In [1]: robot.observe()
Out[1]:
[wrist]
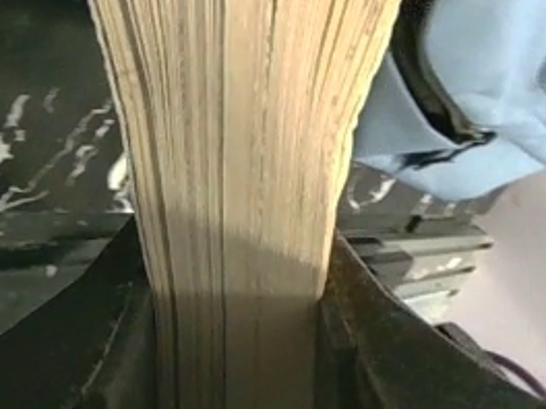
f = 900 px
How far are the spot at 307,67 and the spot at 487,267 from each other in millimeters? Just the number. 802
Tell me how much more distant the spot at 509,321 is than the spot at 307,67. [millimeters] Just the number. 764
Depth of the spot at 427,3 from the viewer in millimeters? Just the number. 287
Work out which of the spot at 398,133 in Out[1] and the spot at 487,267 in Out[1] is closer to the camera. spot at 398,133 in Out[1]
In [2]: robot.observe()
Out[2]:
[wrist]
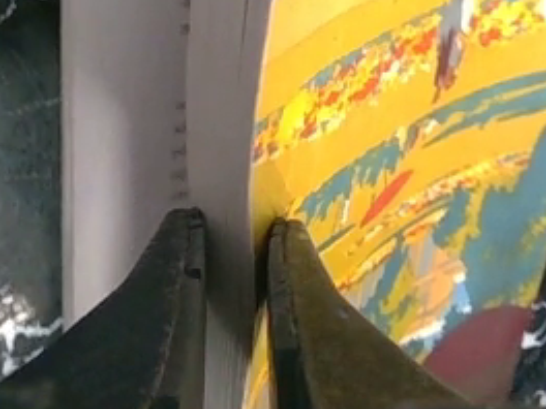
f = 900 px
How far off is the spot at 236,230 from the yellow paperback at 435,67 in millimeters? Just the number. 60
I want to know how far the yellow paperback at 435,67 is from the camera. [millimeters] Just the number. 179
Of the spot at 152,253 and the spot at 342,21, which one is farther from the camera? spot at 342,21
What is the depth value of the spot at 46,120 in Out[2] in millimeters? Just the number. 175
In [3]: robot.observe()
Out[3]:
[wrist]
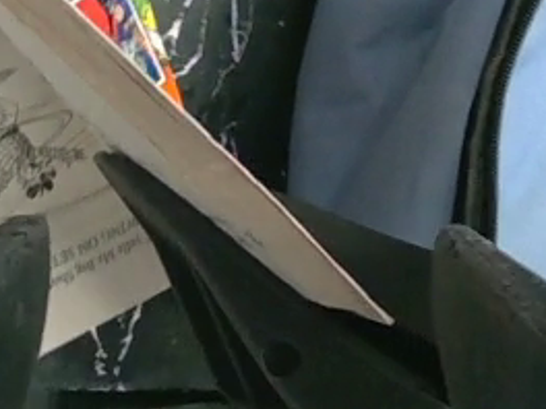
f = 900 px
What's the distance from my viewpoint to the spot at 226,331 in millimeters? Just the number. 238
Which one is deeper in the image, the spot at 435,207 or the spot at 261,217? spot at 435,207
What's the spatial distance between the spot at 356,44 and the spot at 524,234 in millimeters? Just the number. 98
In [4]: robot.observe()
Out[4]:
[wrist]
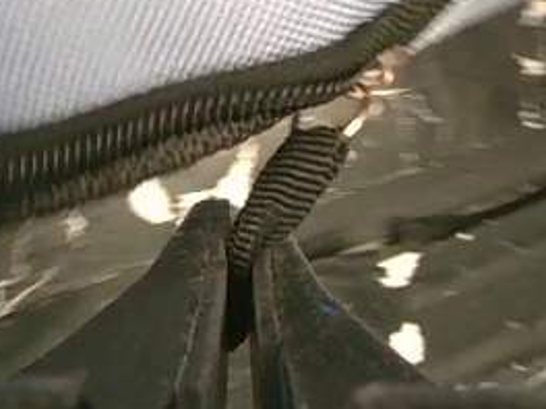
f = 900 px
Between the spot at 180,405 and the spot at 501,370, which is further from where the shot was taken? spot at 501,370
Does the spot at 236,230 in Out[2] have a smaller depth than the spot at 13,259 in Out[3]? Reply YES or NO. NO
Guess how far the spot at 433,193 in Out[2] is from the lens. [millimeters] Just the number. 199
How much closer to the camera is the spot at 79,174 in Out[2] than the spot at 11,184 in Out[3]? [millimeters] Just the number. 133
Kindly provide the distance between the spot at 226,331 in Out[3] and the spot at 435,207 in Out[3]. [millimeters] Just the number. 110
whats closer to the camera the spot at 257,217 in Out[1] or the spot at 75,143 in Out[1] spot at 257,217 in Out[1]
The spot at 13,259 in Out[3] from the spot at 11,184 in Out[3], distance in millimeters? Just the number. 196
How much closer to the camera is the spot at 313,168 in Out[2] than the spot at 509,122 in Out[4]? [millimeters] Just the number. 137
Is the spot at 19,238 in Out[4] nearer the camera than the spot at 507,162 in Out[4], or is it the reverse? spot at 19,238 in Out[4]
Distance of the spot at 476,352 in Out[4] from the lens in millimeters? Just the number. 320
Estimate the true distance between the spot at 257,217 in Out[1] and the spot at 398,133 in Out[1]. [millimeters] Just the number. 298
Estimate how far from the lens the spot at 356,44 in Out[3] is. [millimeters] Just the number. 355
